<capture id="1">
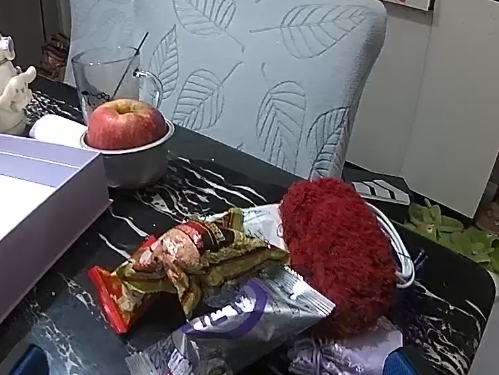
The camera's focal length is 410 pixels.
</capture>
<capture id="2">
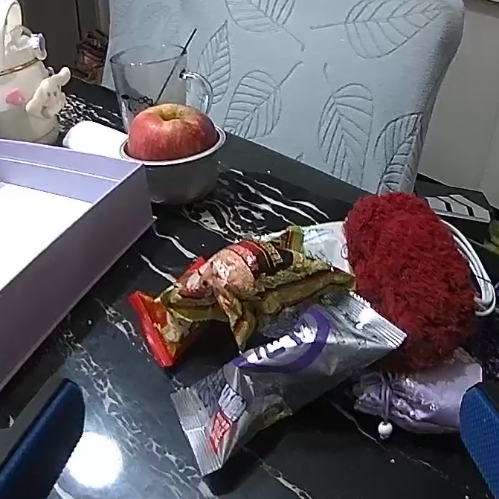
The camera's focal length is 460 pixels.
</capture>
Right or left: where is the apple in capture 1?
left
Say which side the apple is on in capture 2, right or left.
left
